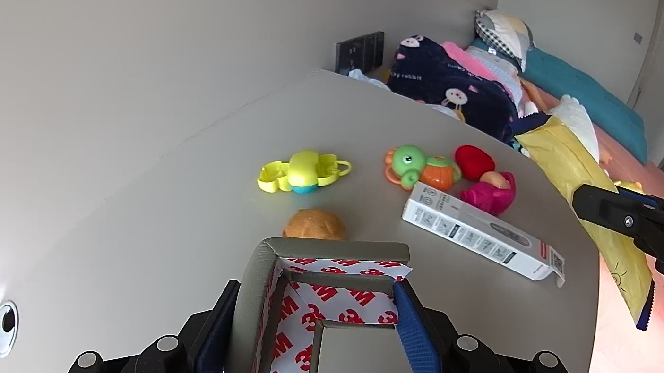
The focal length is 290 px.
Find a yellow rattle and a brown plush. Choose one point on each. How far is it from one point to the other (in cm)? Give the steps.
Yellow rattle: pixel (302, 170), depth ≈ 23.9 cm
Brown plush: pixel (314, 224), depth ≈ 20.9 cm
Offset across the image ≈ 4.6 cm
Depth offset = 23.9 − 20.9 = 3.0 cm
Total distance = √(offset across the image² + depth offset²) = √(4.6² + 3.0²) = 5.5 cm
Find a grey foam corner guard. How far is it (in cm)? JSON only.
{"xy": [266, 302], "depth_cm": 9.6}
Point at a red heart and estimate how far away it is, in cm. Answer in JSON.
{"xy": [474, 161], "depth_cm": 27.7}
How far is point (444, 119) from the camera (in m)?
0.36
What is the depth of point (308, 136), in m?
0.33
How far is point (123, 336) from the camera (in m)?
0.17
